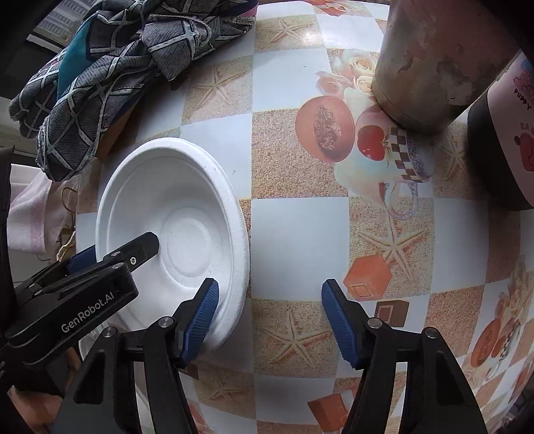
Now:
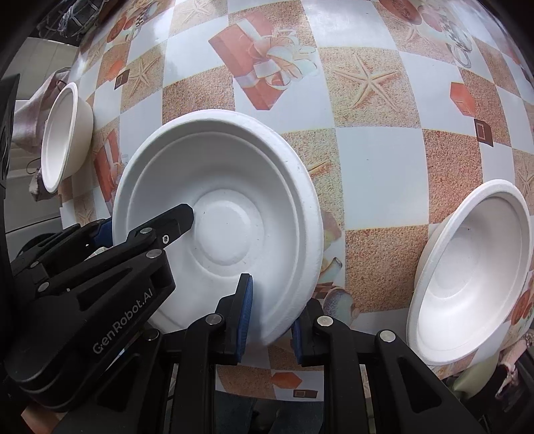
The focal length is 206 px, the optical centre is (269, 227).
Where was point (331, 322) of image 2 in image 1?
on the gripper
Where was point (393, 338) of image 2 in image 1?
on the gripper
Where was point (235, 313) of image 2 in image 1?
on the gripper
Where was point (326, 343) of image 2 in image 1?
on the gripper
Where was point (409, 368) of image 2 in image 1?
on the gripper
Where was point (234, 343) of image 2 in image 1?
on the gripper
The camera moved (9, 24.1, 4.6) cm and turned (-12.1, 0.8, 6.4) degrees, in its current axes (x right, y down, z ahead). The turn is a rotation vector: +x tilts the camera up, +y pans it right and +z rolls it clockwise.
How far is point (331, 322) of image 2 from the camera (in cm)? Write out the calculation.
Match in image 1: it moves with the camera, so can't triangulate
Depth ≈ 7.6 cm
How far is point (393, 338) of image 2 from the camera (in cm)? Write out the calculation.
Match in image 1: it moves with the camera, so can't triangulate
Depth ≈ 6.2 cm
